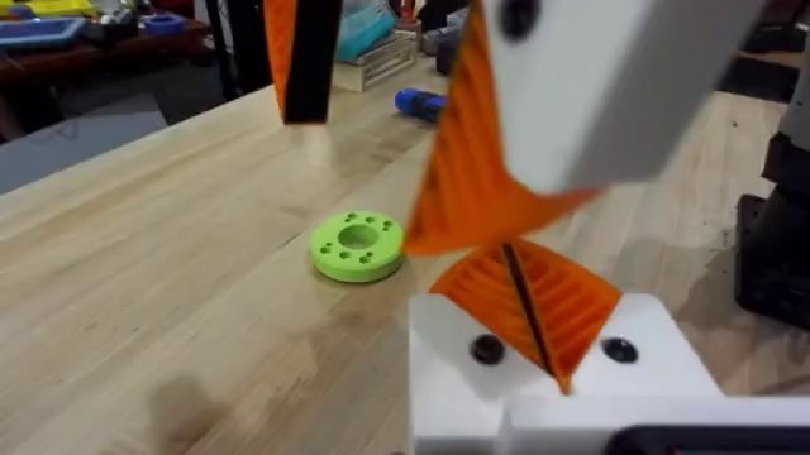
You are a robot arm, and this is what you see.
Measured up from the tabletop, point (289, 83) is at 22.2 centimetres.
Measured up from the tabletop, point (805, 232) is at 5.9 centimetres.
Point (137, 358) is 0.0 centimetres above the tabletop.
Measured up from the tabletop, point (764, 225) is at 4.2 centimetres.
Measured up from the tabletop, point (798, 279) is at 2.2 centimetres.
